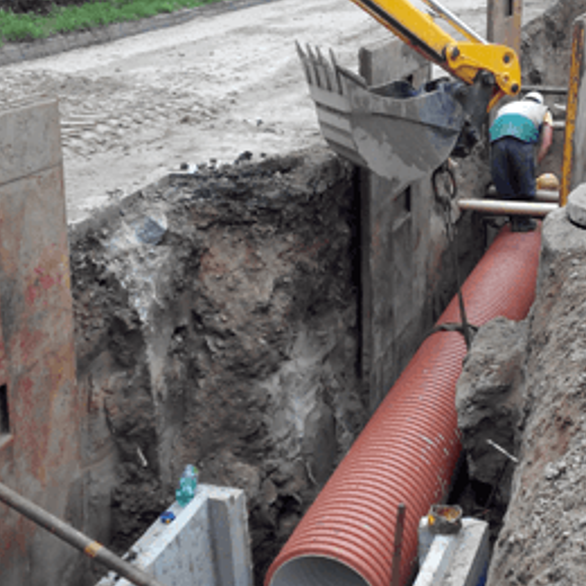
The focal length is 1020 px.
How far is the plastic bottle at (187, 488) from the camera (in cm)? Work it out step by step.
Edges: (194, 465), (181, 507)
True size ≈ 24.3 cm
Apparent size = √((194 − 181)² + (507 − 465)²) = 44 px
Distance = focal length × true size ÷ apparent size = 1020 × 24.3 ÷ 44 = 563.3 cm
